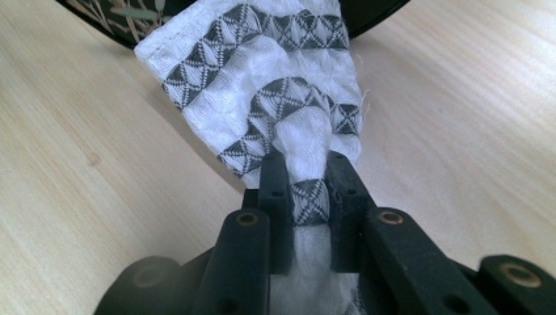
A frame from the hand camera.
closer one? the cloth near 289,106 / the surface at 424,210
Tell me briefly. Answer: Should be the cloth near 289,106.
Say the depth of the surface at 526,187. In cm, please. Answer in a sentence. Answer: It's about 12.8 centimetres away.
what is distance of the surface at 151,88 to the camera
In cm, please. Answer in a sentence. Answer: That's 13.8 centimetres.
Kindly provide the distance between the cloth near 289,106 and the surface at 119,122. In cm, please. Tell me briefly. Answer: Approximately 8.7 centimetres.
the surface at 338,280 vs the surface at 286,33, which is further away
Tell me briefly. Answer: The surface at 286,33.
